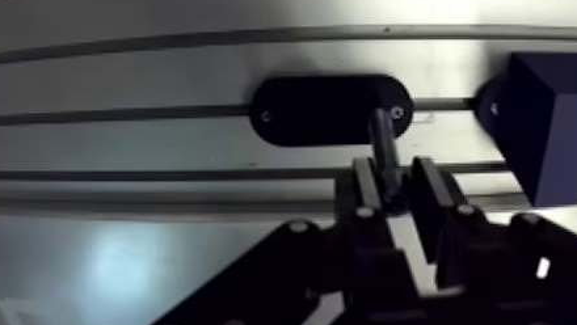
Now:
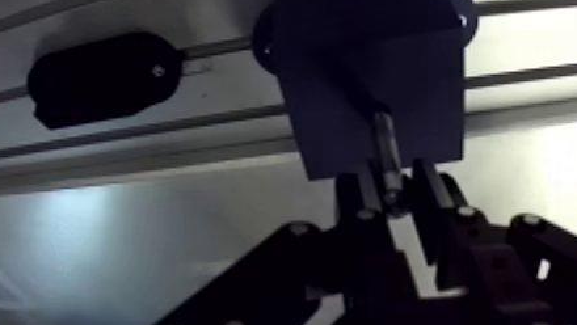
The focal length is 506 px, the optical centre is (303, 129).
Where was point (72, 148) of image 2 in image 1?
[253, 182]
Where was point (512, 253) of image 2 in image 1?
on the gripper
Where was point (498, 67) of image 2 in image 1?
out of view
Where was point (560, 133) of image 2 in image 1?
out of view
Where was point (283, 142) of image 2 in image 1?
hidden
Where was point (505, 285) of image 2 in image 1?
on the gripper
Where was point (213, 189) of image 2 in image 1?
hidden
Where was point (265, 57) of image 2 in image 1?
[487, 115]
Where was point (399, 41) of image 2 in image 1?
out of view
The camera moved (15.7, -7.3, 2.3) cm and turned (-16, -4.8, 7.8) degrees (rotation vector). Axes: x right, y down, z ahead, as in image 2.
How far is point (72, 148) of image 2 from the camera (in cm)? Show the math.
In image 1: (253, 182)
Lens distortion: too large to triangulate
Estimated depth ≈ 33.0 cm
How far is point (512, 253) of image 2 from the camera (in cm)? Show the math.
In image 1: it moves with the camera, so can't triangulate
Estimated depth ≈ 10.9 cm
